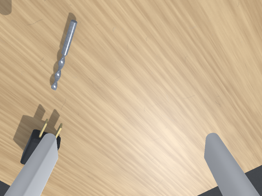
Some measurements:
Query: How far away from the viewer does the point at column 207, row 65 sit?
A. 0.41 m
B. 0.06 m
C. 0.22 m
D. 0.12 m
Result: C.
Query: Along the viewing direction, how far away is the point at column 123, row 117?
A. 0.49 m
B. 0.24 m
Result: B.
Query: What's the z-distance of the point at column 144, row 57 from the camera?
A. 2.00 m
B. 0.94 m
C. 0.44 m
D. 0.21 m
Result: D.
